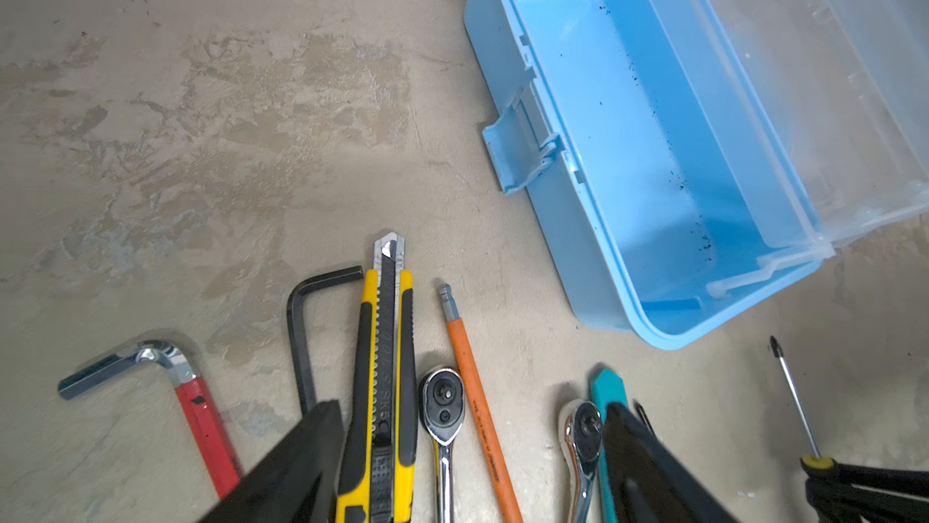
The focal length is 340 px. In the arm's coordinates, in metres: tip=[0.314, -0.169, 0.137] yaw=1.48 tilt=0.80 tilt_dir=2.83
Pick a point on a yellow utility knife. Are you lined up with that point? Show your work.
Yellow utility knife: pixel (383, 381)
Where the gripper would land, going straight down: (424, 383)
Gap right in the picture ≈ -0.022 m
Gap up in the picture ≈ 0.001 m
Picture right, in the arm's axes = (cos(yaw), sin(yaw)) = (cos(1.48), sin(1.48)) = (0.091, 0.996)
Picture up, in the arm's axes = (-sin(yaw), cos(yaw)) = (-0.996, 0.091)
Move = gap right · picture right + gap up · picture up = -0.022 · (0.091, 0.996) + 0.001 · (-0.996, 0.091) = (-0.003, -0.022) m
Goal = tip + move = (0.314, -0.169) + (-0.003, -0.022) = (0.311, -0.191) m
Length of the move = √((-0.003)² + (-0.022)²) = 0.022 m
Lined up (within 0.02 m)? 0.022 ≥ 0.02, so no
